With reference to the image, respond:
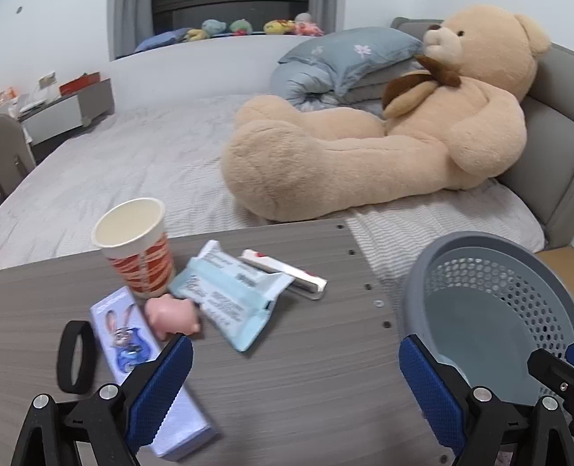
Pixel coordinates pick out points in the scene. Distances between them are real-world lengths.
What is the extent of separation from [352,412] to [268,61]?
175.1 cm

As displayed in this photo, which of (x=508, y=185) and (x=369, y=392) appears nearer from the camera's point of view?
(x=369, y=392)

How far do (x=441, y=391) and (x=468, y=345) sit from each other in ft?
1.36

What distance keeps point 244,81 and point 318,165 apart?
1400mm

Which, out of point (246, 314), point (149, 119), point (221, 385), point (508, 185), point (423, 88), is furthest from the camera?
point (149, 119)

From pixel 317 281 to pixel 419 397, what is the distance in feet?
0.54

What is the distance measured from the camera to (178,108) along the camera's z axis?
129.6cm

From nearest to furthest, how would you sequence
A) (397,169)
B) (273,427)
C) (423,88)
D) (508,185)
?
(273,427), (397,169), (423,88), (508,185)

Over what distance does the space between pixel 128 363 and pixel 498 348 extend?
479 millimetres

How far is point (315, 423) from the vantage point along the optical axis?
15.9 cm

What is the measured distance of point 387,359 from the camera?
0.20 metres

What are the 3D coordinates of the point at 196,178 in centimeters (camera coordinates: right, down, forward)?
(-22.4, -13.9, 64.5)

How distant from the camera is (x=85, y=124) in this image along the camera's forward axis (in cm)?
106.8

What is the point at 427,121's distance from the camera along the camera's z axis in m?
0.61

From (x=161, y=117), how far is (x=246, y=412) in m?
1.37

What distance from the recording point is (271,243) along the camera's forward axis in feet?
1.01

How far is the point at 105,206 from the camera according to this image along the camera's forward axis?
1.827 ft

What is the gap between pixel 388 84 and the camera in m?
0.68

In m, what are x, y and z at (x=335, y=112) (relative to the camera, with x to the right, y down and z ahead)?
(0.139, -0.355, 0.736)

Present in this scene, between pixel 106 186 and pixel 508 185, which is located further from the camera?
pixel 508 185

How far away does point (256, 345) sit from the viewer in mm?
210

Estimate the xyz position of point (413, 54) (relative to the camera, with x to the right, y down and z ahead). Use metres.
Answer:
(0.498, -0.747, 0.853)

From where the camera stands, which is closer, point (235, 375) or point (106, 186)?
point (235, 375)
